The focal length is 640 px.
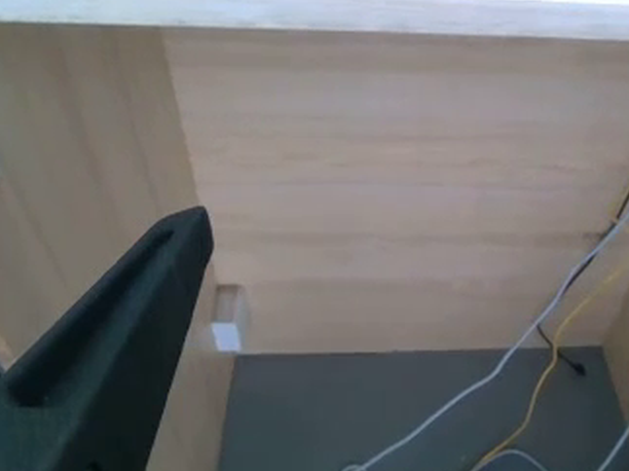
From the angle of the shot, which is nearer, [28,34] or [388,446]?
[28,34]

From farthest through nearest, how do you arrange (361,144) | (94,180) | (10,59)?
(361,144)
(94,180)
(10,59)

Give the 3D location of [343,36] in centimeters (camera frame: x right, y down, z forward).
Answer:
(3.5, -22.9, 75.6)

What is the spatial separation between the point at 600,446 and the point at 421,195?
0.551 metres

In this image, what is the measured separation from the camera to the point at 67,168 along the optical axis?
0.543m

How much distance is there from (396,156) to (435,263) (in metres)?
0.231

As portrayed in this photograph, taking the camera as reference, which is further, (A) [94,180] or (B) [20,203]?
(A) [94,180]

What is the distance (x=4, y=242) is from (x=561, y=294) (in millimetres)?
879

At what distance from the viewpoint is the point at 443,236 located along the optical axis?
983 mm

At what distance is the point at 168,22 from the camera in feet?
0.988

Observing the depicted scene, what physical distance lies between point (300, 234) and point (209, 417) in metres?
0.316

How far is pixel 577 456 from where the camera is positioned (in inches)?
40.71

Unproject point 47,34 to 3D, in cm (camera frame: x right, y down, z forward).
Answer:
(-19.2, -14.7, 51.2)

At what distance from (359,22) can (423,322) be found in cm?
89.8

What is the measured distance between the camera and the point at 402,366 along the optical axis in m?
1.145

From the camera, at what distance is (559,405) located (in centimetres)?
108.8

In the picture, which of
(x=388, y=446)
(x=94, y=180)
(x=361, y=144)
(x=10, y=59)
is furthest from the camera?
(x=388, y=446)

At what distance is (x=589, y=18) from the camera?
0.286 meters

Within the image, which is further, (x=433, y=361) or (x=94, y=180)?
(x=433, y=361)

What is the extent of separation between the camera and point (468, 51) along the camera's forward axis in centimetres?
76.3

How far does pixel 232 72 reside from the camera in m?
0.795

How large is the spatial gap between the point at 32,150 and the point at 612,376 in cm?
101.9

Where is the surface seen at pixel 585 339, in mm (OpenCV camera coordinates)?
(509, 199, 1153)
